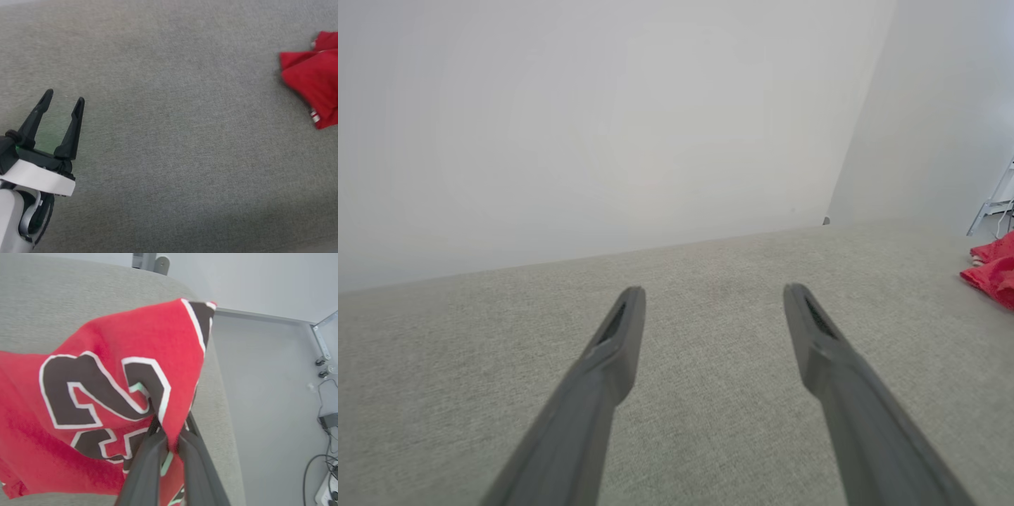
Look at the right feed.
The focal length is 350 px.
1. How far from the camera would you say pixel <650, 370> is?
roughly 21.5 cm
2. what's the real distance pixel <410, 191> to pixel <636, 401>
roughly 32.1 cm
3. Now find how far pixel <650, 370> is from pixel <739, 343>.
roughly 6.0 cm
4. How far does pixel <739, 343> lie from the point of view of this shot?
roughly 23.0 cm
5. Taking 8.5 cm as the threshold, is pixel <636, 401> beyond it from the camera? Yes or no?
yes
6. 30 cm: is pixel <658, 187> farther than that from the camera? Yes or no?
yes
7. closer one? pixel <410, 191> / pixel <851, 331>
pixel <851, 331>
